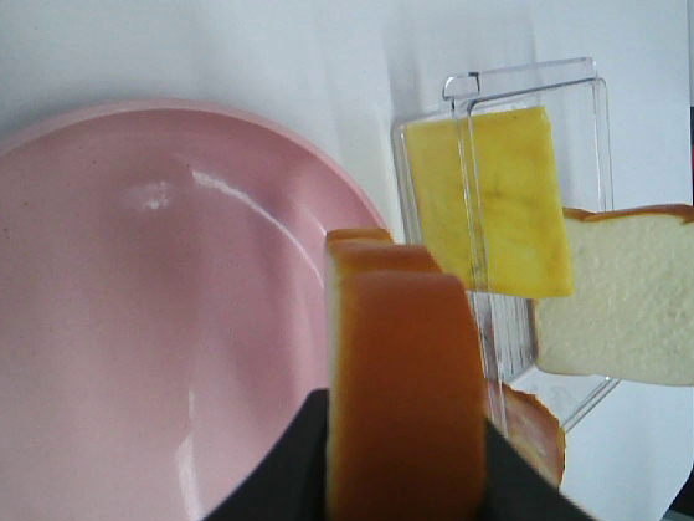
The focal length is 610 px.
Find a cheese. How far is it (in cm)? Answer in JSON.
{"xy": [518, 183], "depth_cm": 25.8}
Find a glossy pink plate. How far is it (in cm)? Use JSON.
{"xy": [157, 229], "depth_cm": 21.6}
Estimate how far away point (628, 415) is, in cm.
53.7
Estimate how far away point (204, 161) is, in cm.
22.1
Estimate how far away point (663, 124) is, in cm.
53.8
